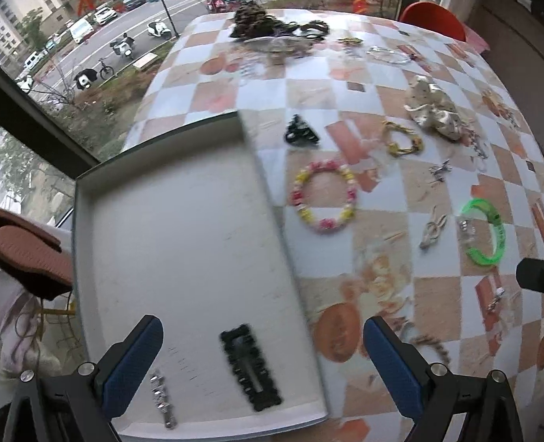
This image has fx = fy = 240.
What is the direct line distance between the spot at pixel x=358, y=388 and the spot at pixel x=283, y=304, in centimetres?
10.7 centimetres.

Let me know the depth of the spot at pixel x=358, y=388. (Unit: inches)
6.6 inches.

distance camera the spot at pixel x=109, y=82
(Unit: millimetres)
1725 millimetres.

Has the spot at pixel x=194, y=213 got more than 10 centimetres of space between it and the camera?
Yes.

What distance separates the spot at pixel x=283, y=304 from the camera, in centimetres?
19.7 centimetres.

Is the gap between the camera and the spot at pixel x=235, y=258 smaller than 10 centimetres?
No.

